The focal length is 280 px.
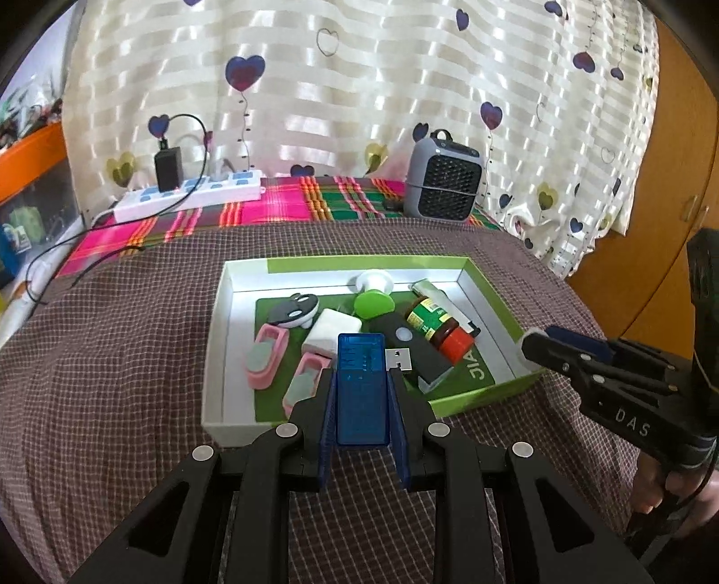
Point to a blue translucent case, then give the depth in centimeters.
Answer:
(362, 387), 11.3 centimeters

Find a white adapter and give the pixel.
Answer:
(330, 333)

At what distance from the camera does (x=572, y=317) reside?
0.964 ft

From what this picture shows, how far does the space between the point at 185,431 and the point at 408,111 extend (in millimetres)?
545

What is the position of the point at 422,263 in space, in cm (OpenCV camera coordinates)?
(6.2, -4.0, 26.3)

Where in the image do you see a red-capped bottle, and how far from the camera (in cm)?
[438,328], 20.0 cm

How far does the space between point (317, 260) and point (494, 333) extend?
17.5 cm

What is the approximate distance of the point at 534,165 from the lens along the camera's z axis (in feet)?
1.720

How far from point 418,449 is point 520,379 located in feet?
0.459

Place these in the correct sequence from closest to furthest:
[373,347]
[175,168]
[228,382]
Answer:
[373,347] < [228,382] < [175,168]

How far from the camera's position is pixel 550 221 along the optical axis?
0.608 m

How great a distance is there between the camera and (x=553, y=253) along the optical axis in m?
0.739

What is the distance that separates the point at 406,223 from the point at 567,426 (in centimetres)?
32.6

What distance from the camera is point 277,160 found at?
1.428ft

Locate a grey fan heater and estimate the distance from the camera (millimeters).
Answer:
(443, 180), 349 millimeters

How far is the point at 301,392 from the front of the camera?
0.153 metres

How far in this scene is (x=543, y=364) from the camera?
0.138 m

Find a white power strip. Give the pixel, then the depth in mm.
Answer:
(191,201), 338 mm

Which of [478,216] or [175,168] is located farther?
[478,216]

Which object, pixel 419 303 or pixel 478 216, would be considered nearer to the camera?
pixel 419 303

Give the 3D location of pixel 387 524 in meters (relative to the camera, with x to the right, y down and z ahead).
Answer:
(0.017, 0.127, 0.123)

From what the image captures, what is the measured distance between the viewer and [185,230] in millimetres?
299
